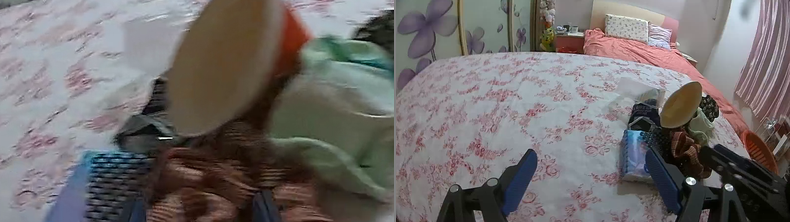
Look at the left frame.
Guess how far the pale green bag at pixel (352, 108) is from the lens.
172 mm
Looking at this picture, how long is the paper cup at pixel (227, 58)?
80 mm
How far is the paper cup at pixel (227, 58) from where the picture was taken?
179 mm
